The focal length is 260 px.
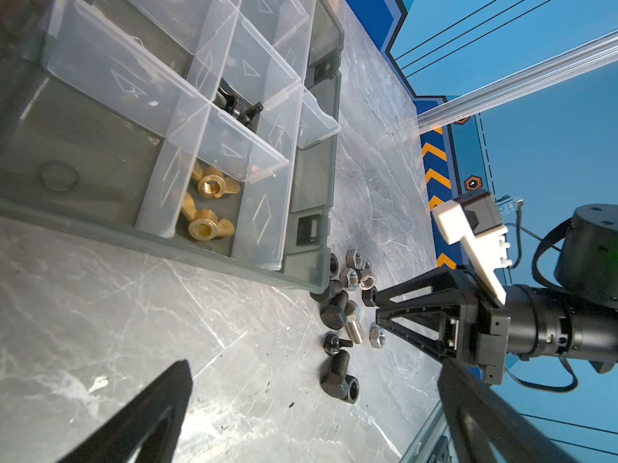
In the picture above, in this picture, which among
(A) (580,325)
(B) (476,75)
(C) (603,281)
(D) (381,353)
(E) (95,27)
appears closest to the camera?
(E) (95,27)

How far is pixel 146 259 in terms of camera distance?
16.1cm

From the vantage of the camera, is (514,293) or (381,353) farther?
(381,353)

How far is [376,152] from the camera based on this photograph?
0.468 m

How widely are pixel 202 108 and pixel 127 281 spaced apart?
0.330 feet

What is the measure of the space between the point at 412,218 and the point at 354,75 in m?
0.301

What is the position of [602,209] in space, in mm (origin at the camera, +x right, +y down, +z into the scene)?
(246, -17, 209)

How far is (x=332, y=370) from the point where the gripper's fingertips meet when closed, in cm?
19.8

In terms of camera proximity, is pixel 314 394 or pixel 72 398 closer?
pixel 72 398

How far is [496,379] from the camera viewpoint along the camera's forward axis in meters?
0.210

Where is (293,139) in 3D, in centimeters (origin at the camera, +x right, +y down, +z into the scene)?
(-1.1, -6.4, 19.2)

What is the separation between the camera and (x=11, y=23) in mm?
97

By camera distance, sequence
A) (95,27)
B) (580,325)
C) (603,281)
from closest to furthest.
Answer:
1. (95,27)
2. (603,281)
3. (580,325)

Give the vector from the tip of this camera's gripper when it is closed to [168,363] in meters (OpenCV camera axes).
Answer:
(-0.088, 0.026, 0.068)

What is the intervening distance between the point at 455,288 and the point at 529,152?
633 millimetres

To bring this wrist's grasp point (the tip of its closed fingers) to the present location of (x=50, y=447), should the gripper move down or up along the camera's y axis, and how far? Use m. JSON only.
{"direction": "down", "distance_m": 0.042}

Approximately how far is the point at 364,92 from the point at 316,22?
0.602 feet

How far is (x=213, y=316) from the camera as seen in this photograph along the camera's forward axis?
0.188m

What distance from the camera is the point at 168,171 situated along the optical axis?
0.149 meters

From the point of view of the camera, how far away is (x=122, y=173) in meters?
0.156

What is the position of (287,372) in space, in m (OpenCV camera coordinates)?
(-0.018, 0.118, 0.235)

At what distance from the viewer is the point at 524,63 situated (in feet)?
2.019

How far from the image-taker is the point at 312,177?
263 mm

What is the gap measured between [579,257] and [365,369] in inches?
9.66

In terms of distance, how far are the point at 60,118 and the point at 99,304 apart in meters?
0.092

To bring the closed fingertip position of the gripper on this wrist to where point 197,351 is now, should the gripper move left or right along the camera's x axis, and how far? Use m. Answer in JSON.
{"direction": "left", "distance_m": 0.076}

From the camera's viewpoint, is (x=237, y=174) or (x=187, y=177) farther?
(x=237, y=174)
